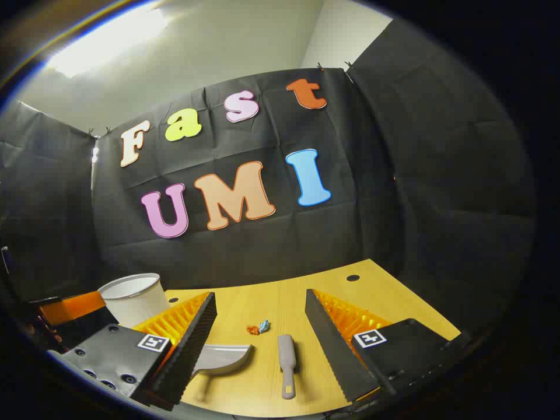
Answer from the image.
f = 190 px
The point at 105,195 — depth?
Answer: About 774 mm
Along the viewing direction, how far away is the point at 373,208?
Answer: About 797 mm
Q: distance between the point at 373,208 and the point at 228,98?
Answer: About 916 mm
